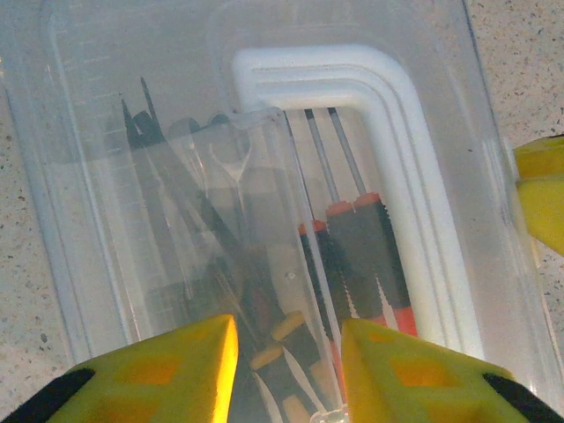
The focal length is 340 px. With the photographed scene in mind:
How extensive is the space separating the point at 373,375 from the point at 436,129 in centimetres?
20.1

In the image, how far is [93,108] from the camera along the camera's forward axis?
20.8 cm

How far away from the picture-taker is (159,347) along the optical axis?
0.07m

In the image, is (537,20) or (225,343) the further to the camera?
(537,20)

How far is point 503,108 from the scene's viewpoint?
0.23 metres

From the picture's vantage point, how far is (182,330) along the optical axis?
81 mm

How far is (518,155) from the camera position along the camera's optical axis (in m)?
0.14

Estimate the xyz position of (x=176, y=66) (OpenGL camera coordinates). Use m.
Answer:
(-0.066, 0.090, -0.213)

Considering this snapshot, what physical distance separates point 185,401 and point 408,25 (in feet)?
0.84

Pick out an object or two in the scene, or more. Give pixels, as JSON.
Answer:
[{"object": "tools", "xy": [352, 238]}]

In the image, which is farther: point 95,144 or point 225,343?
point 95,144

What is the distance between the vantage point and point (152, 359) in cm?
7.0

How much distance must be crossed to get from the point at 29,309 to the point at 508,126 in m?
0.33

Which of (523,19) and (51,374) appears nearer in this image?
(51,374)

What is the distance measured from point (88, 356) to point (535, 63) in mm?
352

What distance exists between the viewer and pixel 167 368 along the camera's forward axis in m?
0.07

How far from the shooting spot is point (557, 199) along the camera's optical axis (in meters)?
0.10

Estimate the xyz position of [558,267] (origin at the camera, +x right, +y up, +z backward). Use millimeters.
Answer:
(188, -38, -231)
